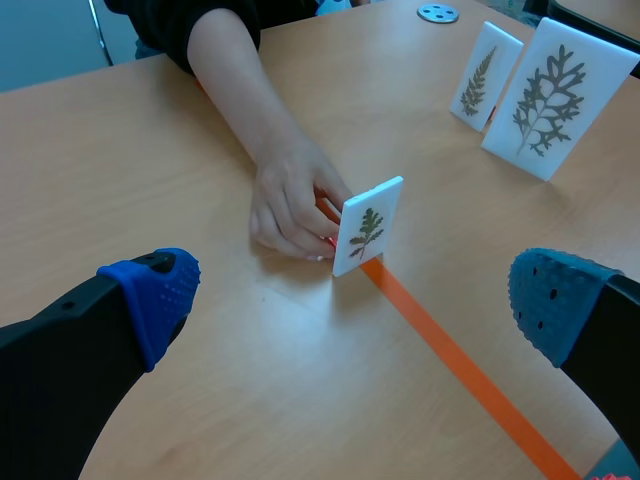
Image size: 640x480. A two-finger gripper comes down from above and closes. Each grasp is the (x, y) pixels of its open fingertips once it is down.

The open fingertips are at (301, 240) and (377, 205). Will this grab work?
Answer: No

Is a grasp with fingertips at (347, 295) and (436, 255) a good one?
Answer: No

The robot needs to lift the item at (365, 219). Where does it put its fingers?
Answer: [[329, 241], [403, 198]]

